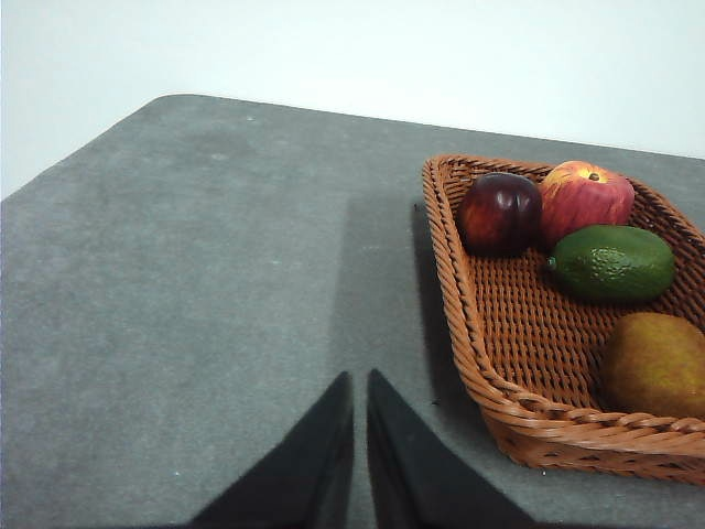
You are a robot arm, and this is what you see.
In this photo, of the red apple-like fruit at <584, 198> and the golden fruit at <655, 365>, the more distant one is the red apple-like fruit.
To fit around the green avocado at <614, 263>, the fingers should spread 0.053 metres.
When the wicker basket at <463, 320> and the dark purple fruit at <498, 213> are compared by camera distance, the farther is the dark purple fruit.
